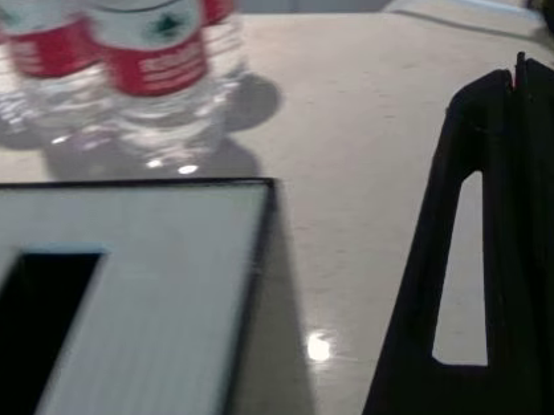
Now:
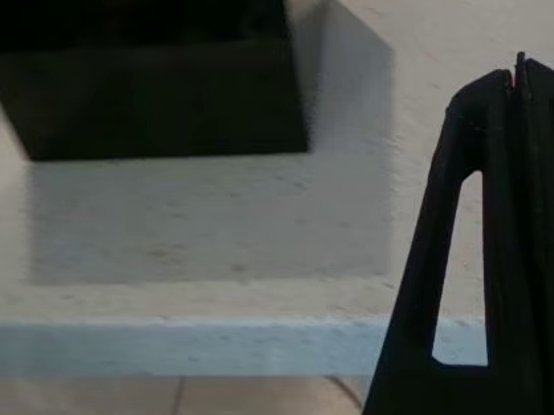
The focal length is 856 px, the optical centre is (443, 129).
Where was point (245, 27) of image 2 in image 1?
out of view
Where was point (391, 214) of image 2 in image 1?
out of view
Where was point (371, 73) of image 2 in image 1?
out of view
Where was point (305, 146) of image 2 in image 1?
out of view
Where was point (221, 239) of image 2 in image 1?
out of view
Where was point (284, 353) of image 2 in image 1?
out of view
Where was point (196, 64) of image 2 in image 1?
out of view
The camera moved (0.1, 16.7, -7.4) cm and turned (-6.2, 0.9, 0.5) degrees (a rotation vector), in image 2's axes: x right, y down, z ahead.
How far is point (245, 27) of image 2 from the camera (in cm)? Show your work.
In image 1: out of view, so can't triangulate
Estimated depth ≈ 32.7 cm
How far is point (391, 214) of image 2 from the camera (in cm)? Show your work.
In image 1: out of view, so can't triangulate
Estimated depth ≈ 35.2 cm
